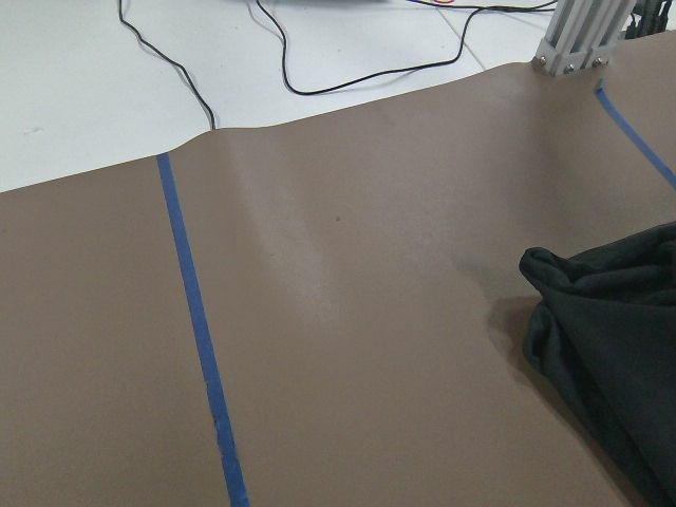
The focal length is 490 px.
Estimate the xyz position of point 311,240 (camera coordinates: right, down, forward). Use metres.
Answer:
(-0.021, -0.012, 0.379)

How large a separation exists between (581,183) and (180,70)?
0.508 m

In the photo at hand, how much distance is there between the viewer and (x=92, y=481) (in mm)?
290

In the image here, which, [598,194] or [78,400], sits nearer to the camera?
[78,400]

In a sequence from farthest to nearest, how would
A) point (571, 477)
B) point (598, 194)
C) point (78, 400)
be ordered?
1. point (598, 194)
2. point (78, 400)
3. point (571, 477)

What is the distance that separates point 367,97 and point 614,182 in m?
0.317

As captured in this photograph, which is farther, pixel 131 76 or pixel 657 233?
pixel 131 76

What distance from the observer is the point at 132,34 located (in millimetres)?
686

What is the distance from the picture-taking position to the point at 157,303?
351 millimetres

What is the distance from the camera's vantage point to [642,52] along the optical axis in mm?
495

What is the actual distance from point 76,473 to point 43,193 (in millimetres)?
229

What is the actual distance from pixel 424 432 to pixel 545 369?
91 millimetres

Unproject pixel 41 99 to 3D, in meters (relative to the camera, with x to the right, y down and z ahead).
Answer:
(-0.372, -0.197, 0.614)

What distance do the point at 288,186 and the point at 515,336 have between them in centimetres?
21.0

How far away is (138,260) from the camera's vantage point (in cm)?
37.0

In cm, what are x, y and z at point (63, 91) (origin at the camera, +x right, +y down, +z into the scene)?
(-34.9, -21.0, 62.2)

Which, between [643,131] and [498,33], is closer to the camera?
[643,131]

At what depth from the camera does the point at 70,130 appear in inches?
23.07

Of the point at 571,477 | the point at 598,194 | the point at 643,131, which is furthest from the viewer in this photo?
the point at 643,131

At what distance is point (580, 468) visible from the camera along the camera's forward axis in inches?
11.57

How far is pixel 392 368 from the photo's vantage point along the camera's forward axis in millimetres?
326

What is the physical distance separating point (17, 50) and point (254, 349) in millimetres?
614

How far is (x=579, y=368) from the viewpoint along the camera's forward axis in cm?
31.3
